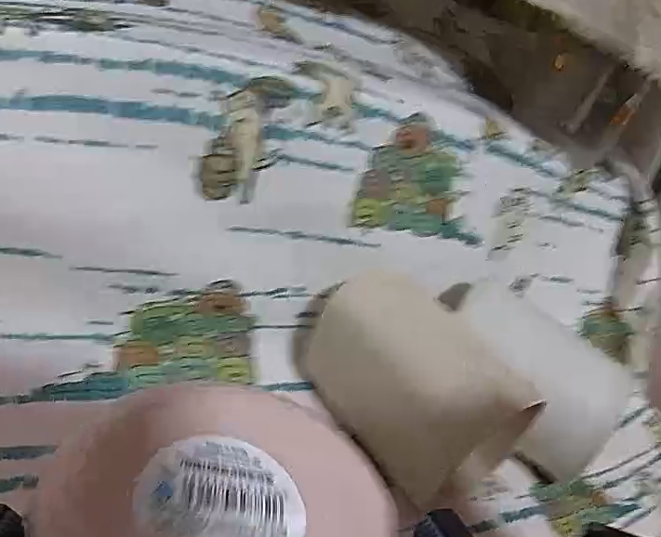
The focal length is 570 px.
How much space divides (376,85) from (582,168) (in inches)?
8.00

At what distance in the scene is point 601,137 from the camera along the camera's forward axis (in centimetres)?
36.0

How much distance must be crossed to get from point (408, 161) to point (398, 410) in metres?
0.121

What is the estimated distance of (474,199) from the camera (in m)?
0.327

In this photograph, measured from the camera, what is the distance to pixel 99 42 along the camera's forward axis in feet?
0.580

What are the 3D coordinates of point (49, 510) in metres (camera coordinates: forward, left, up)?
(0.091, 0.052, -0.045)

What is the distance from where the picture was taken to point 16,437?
19.7cm

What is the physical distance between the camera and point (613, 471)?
0.356 metres

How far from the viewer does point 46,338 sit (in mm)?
226

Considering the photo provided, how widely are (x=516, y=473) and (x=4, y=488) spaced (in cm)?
27.0

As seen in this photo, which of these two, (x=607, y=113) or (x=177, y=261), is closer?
(x=177, y=261)

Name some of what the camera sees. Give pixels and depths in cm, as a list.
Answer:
- cream paper cup (395, 380): 24.7 cm
- white paper cup (553, 371): 29.1 cm
- cat-print tablecloth (79, 185): 19.6 cm

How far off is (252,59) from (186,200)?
0.208ft

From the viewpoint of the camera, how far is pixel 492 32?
1.565ft

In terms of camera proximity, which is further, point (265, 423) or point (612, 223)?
point (612, 223)

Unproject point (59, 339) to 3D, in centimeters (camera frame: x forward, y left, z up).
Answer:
(23.0, 11.8, -2.9)

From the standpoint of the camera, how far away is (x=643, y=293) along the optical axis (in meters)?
0.463

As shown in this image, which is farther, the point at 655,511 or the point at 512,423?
the point at 655,511
